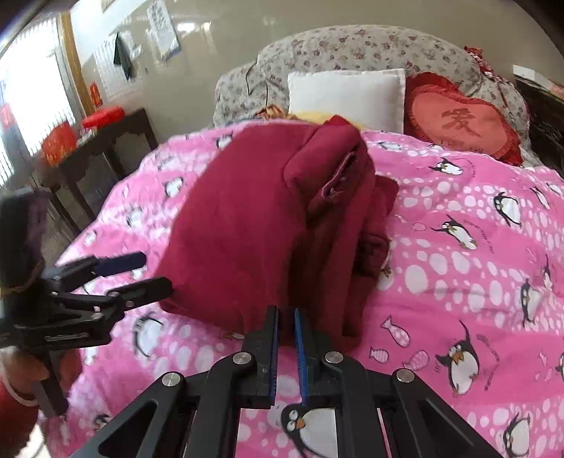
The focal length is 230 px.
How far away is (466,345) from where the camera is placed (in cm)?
11.1

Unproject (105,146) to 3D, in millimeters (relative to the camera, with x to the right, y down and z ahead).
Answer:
(-1235, -632, 1201)

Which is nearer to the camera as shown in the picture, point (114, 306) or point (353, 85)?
point (114, 306)

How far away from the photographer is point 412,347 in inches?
4.63

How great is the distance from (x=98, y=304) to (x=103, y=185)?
2.585 m

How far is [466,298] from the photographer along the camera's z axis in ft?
0.418

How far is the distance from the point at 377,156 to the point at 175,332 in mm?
342

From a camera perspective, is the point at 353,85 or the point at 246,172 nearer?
the point at 246,172

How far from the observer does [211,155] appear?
1.232ft

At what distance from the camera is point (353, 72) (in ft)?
1.992

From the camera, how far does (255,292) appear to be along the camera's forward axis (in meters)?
0.148

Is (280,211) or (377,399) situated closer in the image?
(377,399)

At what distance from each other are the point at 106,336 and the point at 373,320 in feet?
0.558

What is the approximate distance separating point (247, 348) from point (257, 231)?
0.280 ft

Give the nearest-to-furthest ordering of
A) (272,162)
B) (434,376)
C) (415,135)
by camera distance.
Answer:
1. (434,376)
2. (272,162)
3. (415,135)

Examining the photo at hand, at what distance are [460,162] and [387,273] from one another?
0.248 meters

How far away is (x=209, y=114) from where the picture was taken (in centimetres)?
129.7

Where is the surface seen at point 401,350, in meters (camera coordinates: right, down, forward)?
(0.078, 0.076, 0.119)

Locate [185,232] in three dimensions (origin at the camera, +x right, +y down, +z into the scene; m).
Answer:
(-0.083, 0.002, 0.186)

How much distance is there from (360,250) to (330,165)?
0.070 meters

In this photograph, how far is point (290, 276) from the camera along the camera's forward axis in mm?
143

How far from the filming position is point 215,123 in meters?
0.974

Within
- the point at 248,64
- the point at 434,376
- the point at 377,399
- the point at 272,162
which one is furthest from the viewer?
the point at 248,64
